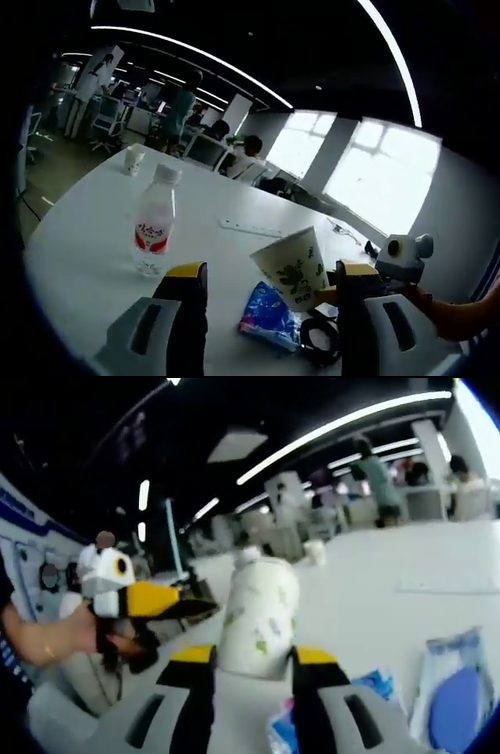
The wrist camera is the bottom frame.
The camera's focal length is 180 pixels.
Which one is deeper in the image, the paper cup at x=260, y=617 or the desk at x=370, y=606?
desk
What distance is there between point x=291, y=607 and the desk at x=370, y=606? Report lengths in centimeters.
27.5
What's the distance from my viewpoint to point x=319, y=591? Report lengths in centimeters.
44.0
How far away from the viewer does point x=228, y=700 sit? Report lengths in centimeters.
20.7
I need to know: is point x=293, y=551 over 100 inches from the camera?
Yes
